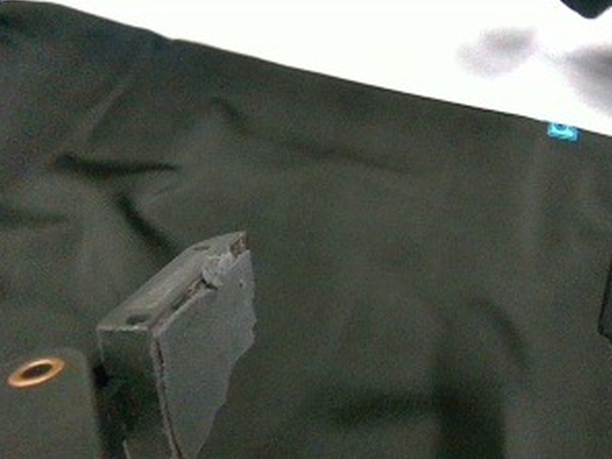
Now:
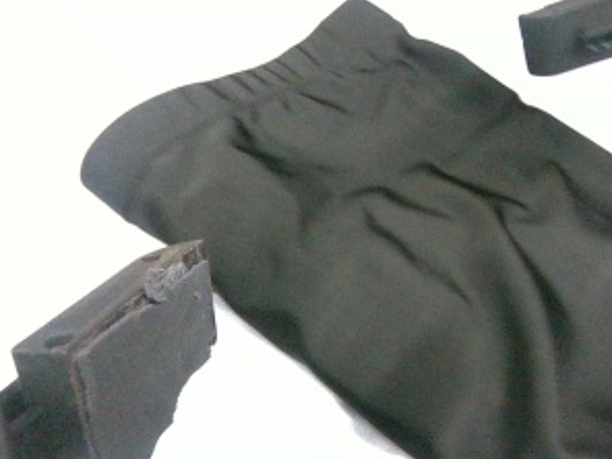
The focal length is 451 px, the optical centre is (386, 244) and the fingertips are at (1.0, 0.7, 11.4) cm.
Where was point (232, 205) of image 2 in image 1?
out of view
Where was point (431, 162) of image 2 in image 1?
[69, 150]
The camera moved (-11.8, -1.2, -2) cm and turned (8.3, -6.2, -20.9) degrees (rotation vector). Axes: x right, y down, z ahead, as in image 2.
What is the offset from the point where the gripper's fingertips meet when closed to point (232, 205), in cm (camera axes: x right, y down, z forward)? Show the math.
In image 1: out of view, so can't triangulate
Depth by eye ~ 17.8 cm
Right of the camera = (x - centre x) * depth / focal length = (232 - 386) * 17.8 / 451 = -6.1 cm
Down from the camera = (y - centre y) * depth / focal length = (205 - 244) * 17.8 / 451 = -1.5 cm
Offset = (right, down, depth) - fingertips = (-6.1, -1.5, 17.8) - (1.0, 0.7, 11.4) = (-7.1, -2.2, 6.4) cm
Between the fingers? no
